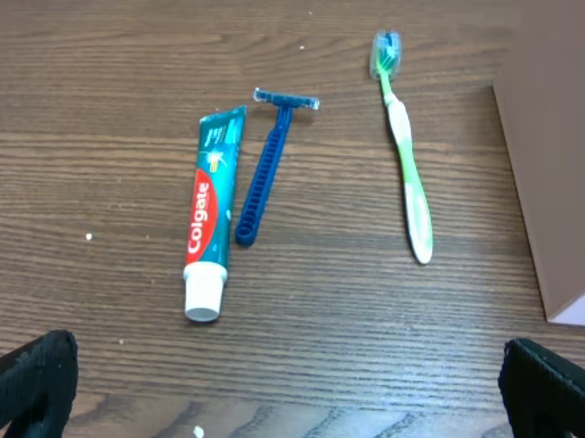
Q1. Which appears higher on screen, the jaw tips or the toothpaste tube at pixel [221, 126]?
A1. the toothpaste tube at pixel [221, 126]

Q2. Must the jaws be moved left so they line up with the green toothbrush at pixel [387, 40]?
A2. no

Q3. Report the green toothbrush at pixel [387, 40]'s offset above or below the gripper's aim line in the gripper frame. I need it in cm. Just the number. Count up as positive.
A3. 3.9

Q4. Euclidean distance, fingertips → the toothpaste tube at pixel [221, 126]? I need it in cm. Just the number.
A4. 19.5

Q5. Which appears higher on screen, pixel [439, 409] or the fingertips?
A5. the fingertips

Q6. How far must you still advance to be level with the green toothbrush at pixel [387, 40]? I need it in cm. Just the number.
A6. 26.2

